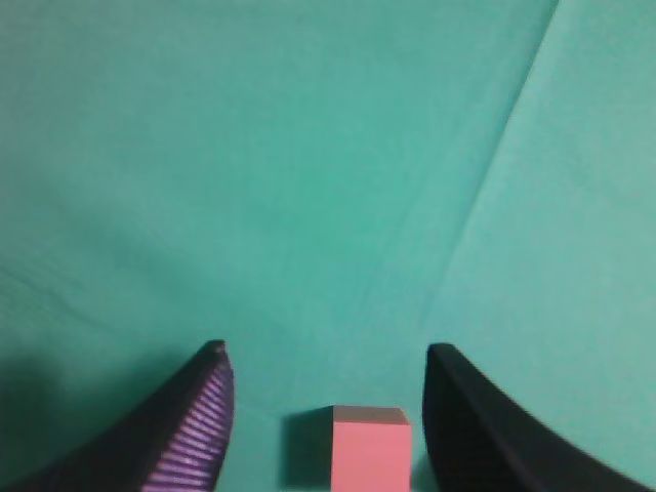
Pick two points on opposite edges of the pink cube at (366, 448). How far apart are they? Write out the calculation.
Physical size ≈ 3.2 cm
Endpoints: (332, 448), (411, 448)
Size in the image = 411 - 332 = 79 px
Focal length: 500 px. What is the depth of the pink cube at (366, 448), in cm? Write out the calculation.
Depth = focal length * physical size / size in the image = 500 * 3.2 / 79 = 20.3 cm
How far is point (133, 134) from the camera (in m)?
0.26
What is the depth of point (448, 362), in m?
0.10
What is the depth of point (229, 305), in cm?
24.3
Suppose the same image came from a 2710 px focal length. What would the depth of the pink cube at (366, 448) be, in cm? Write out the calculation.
Depth = focal length * physical size / size in the image = 2710 * 3.2 / 79 = 109.8 cm
